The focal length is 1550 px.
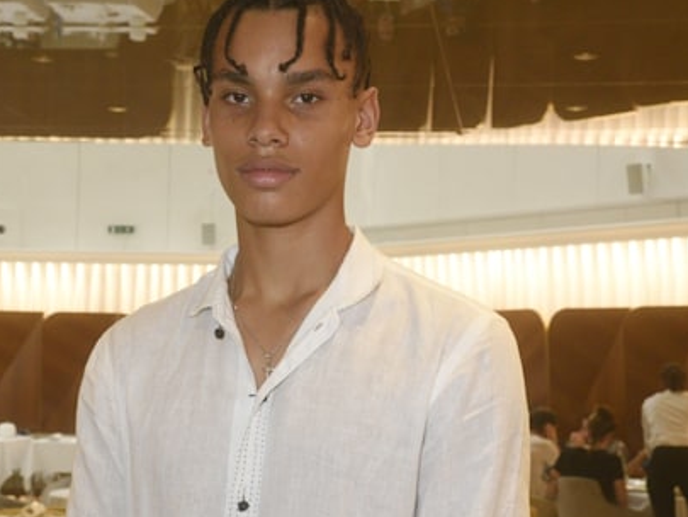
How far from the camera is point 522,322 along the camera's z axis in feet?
47.4

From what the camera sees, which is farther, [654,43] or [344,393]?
[654,43]

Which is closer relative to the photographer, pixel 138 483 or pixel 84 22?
pixel 138 483

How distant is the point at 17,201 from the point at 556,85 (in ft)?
28.6

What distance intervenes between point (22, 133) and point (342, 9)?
383 inches

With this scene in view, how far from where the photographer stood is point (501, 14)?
7.30 meters

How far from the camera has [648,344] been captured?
1337 cm

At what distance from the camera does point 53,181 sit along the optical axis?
16.3m

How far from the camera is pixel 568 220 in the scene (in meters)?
14.1

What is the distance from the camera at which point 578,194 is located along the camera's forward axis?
46.2 feet

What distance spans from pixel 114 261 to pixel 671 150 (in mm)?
6241

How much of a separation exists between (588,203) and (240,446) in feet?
41.2

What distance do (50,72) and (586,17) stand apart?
3.30m

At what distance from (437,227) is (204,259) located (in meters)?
2.66

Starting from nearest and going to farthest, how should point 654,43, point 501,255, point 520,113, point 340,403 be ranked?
point 340,403 < point 654,43 < point 520,113 < point 501,255

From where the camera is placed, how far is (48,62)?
8.77 metres

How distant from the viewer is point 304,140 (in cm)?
171

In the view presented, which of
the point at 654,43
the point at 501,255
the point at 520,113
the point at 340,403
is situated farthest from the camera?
the point at 501,255

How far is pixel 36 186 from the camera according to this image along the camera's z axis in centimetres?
1626

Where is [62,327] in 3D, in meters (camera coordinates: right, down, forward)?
(-2.98, 0.73, 16.35)

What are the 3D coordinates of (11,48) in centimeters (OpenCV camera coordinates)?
(-184, -116, 851)

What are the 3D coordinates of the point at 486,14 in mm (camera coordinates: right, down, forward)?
(670, -1146, 7318)

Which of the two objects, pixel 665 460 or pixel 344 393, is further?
pixel 665 460
